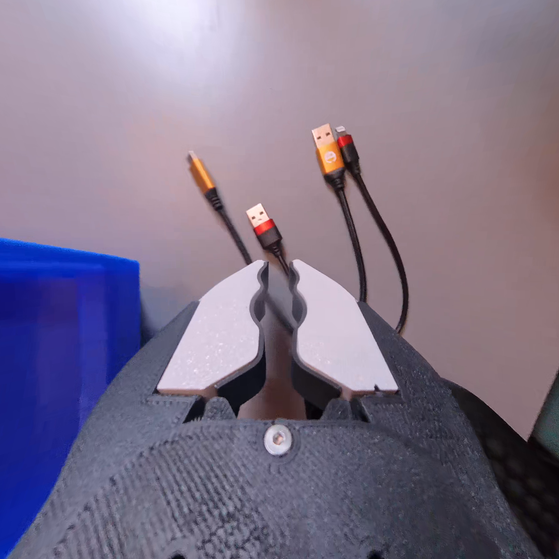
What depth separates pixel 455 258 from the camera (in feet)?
0.544

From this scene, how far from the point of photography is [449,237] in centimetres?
16.5

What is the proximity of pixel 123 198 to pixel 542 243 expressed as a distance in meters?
0.293

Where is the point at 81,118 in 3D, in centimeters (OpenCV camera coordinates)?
(-12.9, -10.5, 15.3)

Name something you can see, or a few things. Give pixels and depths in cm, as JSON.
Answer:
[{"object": "small red plug", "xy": [346, 143], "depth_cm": 15.4}, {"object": "gray table", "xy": [121, 121], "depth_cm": 15.4}, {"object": "thin orange plug", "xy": [201, 174], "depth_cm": 15.2}, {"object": "big orange plug", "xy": [328, 154], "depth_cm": 15.5}, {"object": "blue bin", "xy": [66, 332], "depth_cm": 15.4}]

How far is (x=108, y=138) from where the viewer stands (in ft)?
0.505

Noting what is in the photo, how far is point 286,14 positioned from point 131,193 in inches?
6.20

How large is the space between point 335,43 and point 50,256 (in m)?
0.208

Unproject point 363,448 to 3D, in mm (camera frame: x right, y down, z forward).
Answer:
(17, 35, 49)

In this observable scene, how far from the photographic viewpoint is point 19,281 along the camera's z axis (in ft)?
0.497

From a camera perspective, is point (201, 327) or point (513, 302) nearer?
point (201, 327)

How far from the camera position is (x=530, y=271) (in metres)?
0.168

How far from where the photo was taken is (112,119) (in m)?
0.154

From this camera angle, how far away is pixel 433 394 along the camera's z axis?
0.063m

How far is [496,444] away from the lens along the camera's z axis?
0.488ft

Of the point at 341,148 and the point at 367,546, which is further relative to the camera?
the point at 341,148

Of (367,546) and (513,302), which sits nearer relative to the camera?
(367,546)

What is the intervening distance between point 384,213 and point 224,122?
0.411ft
